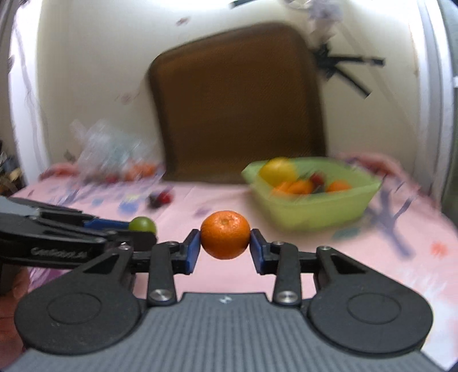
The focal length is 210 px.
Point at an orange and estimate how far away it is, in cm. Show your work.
Pixel: (225, 238)
Endpoints: (225, 210), (225, 259)
Size in pixels = 259 − 210 = 49 px
True size ≈ 3.4 cm
Distance from the camera = focal length × true size ÷ size in pixels = 210 × 3.4 ÷ 49 = 14.6 cm
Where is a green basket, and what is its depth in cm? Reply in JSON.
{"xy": [314, 212], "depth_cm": 22.5}
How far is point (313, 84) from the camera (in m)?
0.37
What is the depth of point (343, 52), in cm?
33.8
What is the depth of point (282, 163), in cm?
31.9
